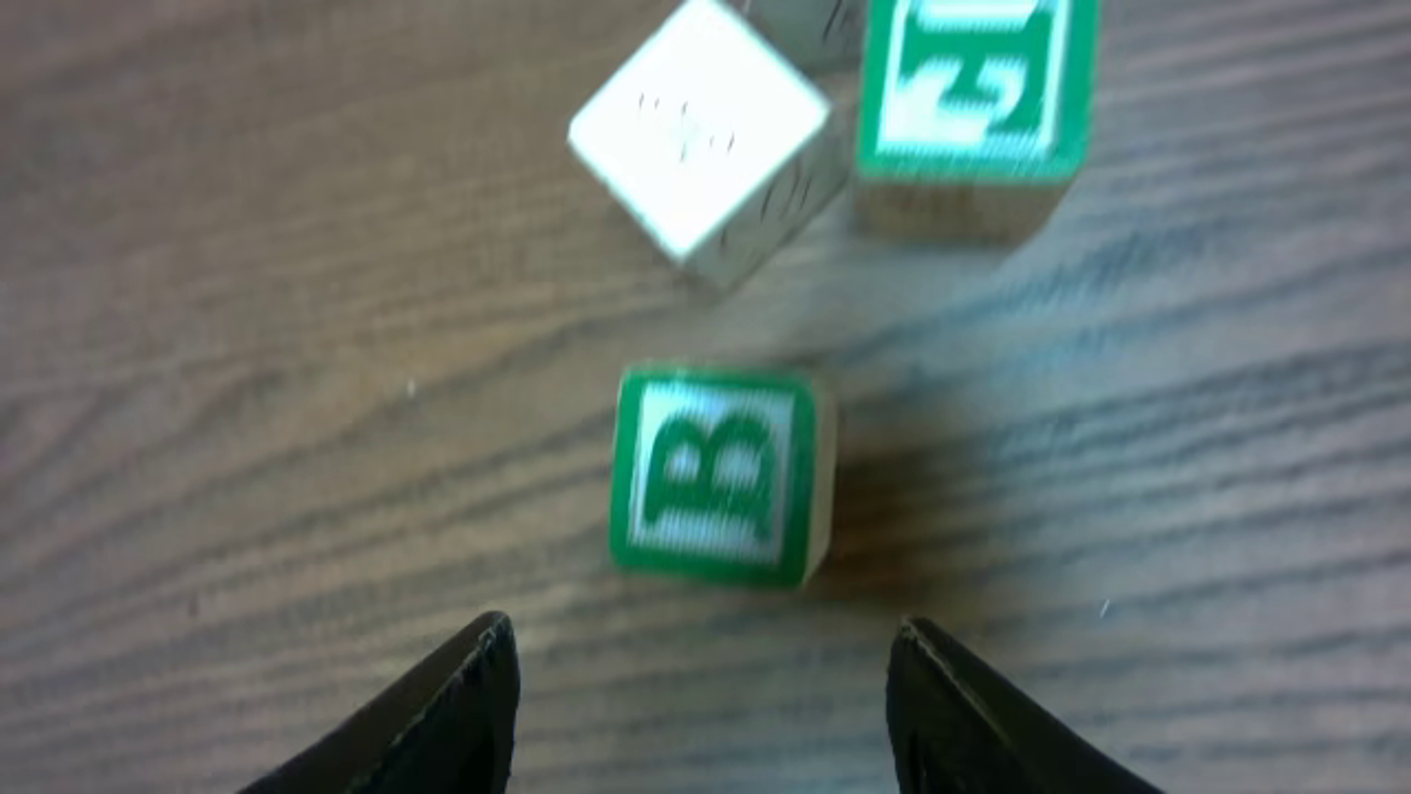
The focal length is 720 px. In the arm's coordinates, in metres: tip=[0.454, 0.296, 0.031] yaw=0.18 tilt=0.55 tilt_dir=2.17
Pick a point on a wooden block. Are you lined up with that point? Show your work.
Wooden block: at (977, 67)
Spot straight below the gripper: (748, 599)
Error right in the picture: about 0.038 m
Error up in the picture: about 0.079 m
Picture right, in the arm's axes = (cos(yaw), sin(yaw)) = (cos(0.18), sin(0.18)) = (0.984, 0.179)
Picture up, in the arm's axes = (-sin(yaw), cos(yaw)) = (-0.179, 0.984)
Move = error right * picture right + error up * picture up = 0.038 * (0.984, 0.179) + 0.079 * (-0.179, 0.984) = (0.023, 0.085) m
Target = tip + move = (0.454, 0.296) + (0.023, 0.085) = (0.477, 0.381) m
Length of the move = sqrt(0.023^2 + 0.085^2) = 0.088 m
Lined up (within 0.02 m)? 0.088 >= 0.02, so no
